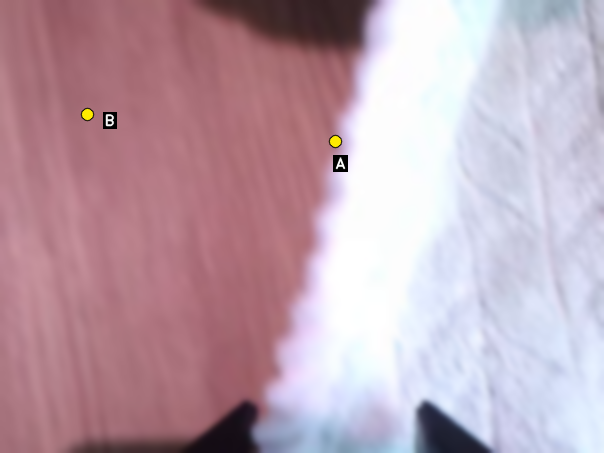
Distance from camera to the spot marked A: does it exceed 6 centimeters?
Yes.
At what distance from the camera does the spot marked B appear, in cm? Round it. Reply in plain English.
The spot marked B has a depth from the camera of 14 centimeters.
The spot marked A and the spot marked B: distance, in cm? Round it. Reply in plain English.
As the crow flies, the spot marked A to the spot marked B is 5 centimeters.
